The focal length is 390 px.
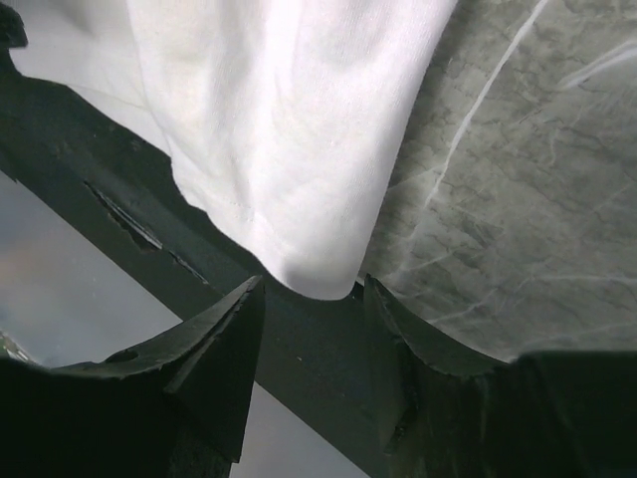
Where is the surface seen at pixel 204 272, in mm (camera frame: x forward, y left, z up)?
(219, 68, -20)

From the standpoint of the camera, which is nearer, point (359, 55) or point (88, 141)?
point (359, 55)

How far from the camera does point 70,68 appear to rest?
18.6 centimetres

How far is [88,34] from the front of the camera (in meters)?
0.177

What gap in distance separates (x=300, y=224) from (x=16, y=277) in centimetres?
39.4

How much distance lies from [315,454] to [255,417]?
4.9cm

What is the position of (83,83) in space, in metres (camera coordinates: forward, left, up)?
(0.188, 0.118, 0.075)

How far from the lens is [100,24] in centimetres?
17.1

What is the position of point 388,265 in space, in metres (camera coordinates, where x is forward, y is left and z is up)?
(0.159, -0.025, -0.012)

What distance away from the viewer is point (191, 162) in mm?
163

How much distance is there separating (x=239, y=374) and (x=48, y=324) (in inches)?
16.34

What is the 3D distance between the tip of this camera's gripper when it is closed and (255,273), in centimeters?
6.0

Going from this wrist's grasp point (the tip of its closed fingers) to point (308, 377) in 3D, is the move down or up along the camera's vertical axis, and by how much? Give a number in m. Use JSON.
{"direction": "down", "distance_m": 0.061}

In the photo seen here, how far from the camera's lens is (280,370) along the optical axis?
230 millimetres

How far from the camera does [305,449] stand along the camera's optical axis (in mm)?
265

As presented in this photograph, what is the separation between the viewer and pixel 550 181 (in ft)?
0.376

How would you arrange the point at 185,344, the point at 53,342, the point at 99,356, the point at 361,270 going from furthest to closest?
the point at 53,342 > the point at 99,356 > the point at 361,270 > the point at 185,344

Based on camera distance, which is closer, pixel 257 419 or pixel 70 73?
pixel 70 73

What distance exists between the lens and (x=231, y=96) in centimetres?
13.9

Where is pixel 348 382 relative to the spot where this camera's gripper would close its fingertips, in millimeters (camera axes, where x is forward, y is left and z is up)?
(56, -17, -58)

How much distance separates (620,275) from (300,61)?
4.55 inches

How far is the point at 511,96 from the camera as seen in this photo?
4.29 inches

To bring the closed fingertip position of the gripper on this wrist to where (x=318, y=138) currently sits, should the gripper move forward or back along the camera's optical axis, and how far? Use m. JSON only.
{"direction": "back", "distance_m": 0.027}

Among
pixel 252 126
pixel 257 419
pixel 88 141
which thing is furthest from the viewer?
pixel 257 419

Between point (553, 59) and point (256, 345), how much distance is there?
0.119 meters

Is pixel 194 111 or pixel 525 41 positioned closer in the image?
pixel 525 41

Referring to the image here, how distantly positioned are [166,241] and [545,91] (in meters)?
0.195
